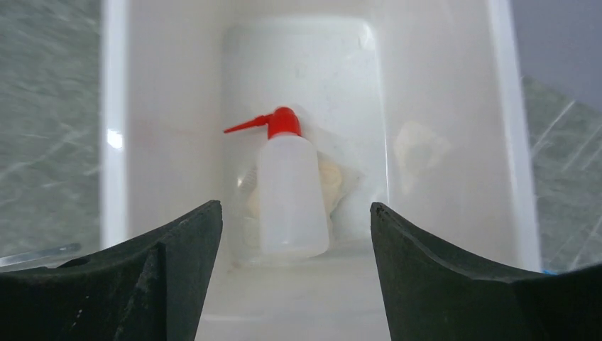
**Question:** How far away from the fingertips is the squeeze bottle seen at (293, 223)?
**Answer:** 11.3 centimetres.

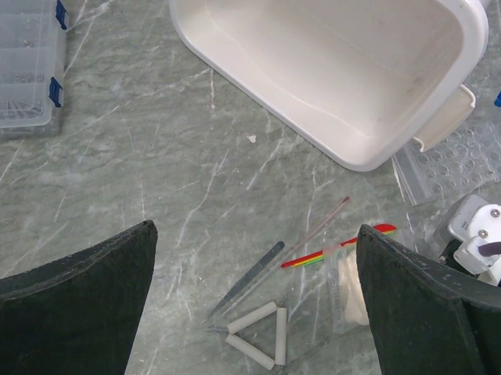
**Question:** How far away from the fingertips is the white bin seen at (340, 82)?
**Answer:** 37.0 centimetres.

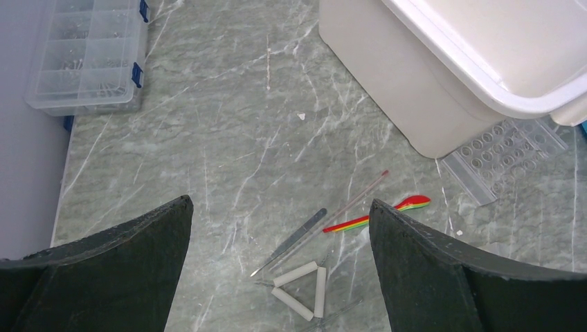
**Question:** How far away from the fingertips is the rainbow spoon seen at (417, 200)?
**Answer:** 28.9 centimetres.

